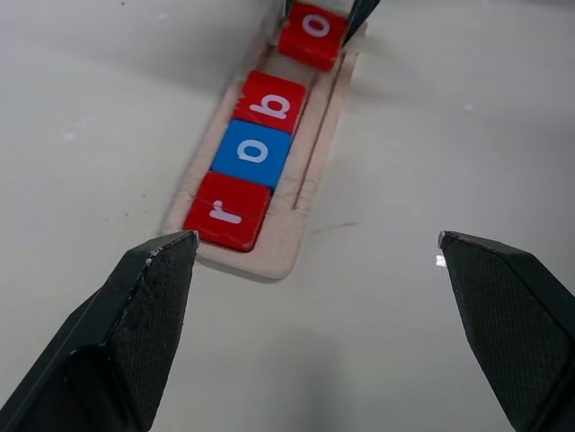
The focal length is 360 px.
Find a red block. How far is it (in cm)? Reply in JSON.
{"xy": [228, 209], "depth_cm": 15.4}
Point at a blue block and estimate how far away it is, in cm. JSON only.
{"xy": [252, 153], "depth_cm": 16.5}
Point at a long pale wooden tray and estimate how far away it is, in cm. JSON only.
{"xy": [272, 256], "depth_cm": 15.2}
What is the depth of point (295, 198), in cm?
16.4
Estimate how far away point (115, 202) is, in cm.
16.0
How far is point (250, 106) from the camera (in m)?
0.18
